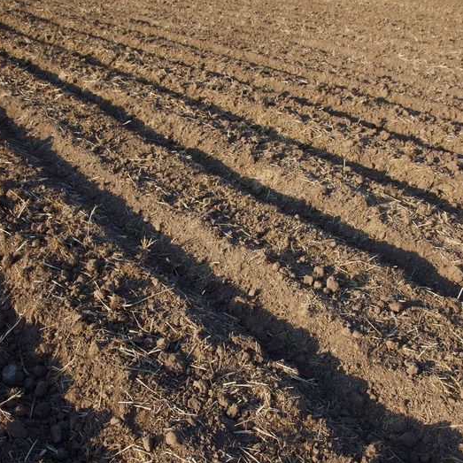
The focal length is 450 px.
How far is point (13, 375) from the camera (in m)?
3.180
